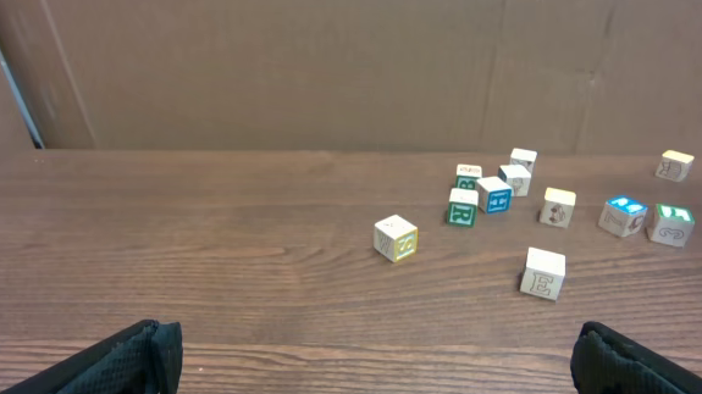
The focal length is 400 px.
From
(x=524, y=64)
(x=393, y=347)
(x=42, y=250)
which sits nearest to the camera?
(x=393, y=347)

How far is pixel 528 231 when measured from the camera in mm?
426

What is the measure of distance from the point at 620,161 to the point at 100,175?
75.7cm

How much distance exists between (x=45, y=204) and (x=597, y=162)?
0.75m

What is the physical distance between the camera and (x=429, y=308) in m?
0.33

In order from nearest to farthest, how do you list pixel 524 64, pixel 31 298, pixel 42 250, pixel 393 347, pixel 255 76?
pixel 393 347
pixel 31 298
pixel 42 250
pixel 524 64
pixel 255 76

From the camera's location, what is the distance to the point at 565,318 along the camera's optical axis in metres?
0.32

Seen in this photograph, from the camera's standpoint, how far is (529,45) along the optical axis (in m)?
0.54

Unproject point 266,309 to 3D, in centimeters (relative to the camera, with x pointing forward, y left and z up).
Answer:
(33.3, 7.1, -9.4)

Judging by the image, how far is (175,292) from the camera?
354mm

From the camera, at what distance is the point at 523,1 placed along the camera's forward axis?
20.40 inches

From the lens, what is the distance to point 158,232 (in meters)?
0.44

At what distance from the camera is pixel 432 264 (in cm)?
38.1

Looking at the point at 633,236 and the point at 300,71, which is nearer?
the point at 633,236

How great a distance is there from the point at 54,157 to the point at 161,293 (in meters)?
0.42

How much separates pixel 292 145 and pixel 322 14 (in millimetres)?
209

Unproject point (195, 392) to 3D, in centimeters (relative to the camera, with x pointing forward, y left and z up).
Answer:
(26.7, 10.5, -13.2)

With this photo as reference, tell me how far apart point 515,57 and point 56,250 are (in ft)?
2.00

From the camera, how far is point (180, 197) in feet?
1.66

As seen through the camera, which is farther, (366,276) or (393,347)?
(366,276)

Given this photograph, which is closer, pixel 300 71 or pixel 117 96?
pixel 300 71

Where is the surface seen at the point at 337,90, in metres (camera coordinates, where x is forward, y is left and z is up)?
(0.608, 0.020, 0.161)

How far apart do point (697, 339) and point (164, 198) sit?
55.5cm
